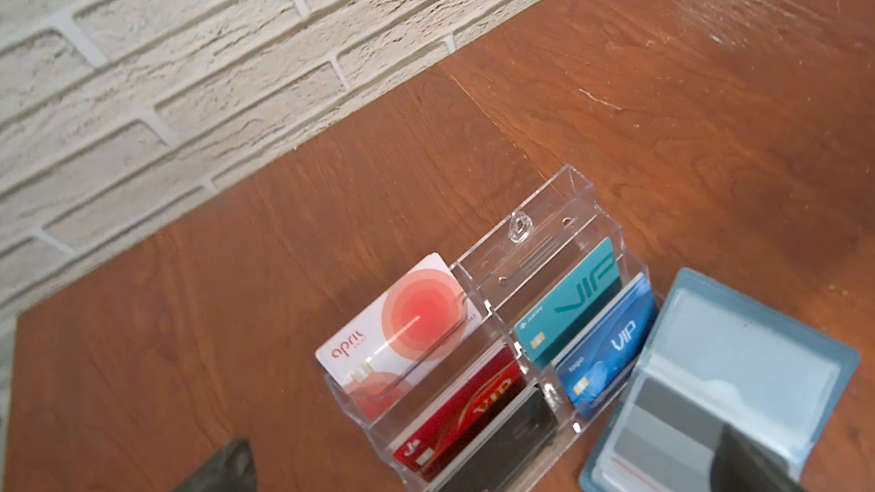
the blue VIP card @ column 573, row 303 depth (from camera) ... 32 cm
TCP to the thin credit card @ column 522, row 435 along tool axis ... 14 cm
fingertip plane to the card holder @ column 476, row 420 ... 15 cm
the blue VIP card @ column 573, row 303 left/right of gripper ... right
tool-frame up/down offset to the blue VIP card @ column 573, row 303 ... down 12 cm
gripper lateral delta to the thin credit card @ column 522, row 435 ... right 3 cm
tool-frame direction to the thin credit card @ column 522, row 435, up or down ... down
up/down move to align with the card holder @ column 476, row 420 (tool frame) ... down 17 cm
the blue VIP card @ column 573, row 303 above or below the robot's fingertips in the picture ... above
